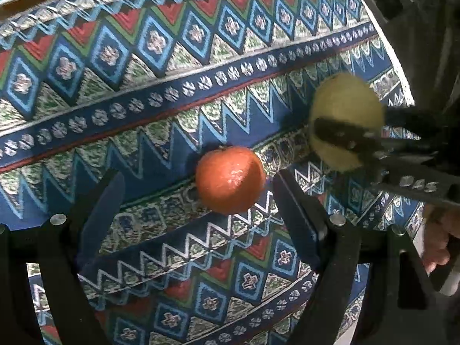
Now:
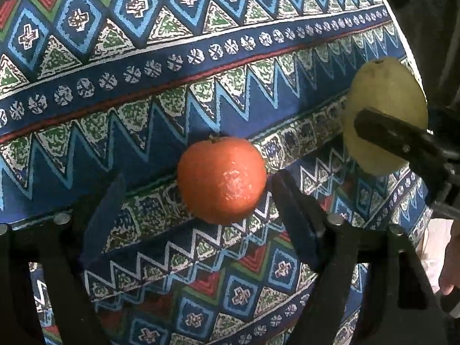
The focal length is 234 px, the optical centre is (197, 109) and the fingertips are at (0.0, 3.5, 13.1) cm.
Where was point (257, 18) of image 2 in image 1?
[254, 46]
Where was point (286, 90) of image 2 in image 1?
[280, 107]
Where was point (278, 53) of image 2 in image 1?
[272, 76]
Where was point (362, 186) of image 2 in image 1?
[352, 186]
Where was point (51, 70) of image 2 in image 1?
[88, 97]
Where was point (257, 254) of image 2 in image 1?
[261, 244]
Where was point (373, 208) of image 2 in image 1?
[365, 205]
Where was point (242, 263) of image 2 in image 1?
[249, 251]
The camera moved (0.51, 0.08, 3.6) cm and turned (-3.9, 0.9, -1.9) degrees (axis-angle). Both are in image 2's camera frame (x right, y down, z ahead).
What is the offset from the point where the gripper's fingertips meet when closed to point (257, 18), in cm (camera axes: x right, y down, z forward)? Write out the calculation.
Match in image 1: (254, 46)
Lens distortion: too large to triangulate
Depth by eye ≈ 16.5 cm
Right of the camera ≈ 4.6 cm
Down from the camera ≈ -7.0 cm
From the fingertips = (right, down, depth) - fingertips = (4.6, -7.0, 16.5) - (0.0, 3.5, 13.1) = (4.6, -10.5, 3.4) cm
Would closing now pinch that exact spot? no
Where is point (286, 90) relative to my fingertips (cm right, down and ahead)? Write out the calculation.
Match in image 1: (280, 107)
Lens distortion: small
With the camera's turn undone = (280, 107) rotated by (3.9, -0.9, 1.9) degrees = (276, 94)
Parallax in x = 276 - 286 = -10 px
Pixels from centre = 276 - 197 = 79 px
Depth = (focal length · move right - pixels from centre · move ahead) / parallax = (234 · 0.51 - 79 · 3.6) / (-10) = (119.34 - 284.4) / (-10) = -165.06 / (-10) = 16.5 cm
Right of the camera ≈ 6.7 cm
Down from the camera ≈ -1.4 cm
From the fingertips = (right, down, depth) - fingertips = (6.7, -1.4, 16.5) - (0.0, 3.5, 13.1) = (6.7, -4.9, 3.4) cm
Would closing now pinch that exact spot? no
